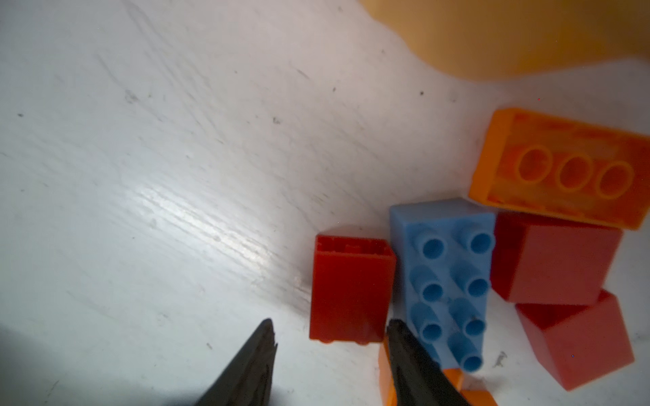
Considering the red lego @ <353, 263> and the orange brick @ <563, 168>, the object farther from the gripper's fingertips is the orange brick.
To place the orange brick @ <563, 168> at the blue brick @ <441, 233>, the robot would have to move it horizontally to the left in the image.
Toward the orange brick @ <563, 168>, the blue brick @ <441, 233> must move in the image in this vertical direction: up.
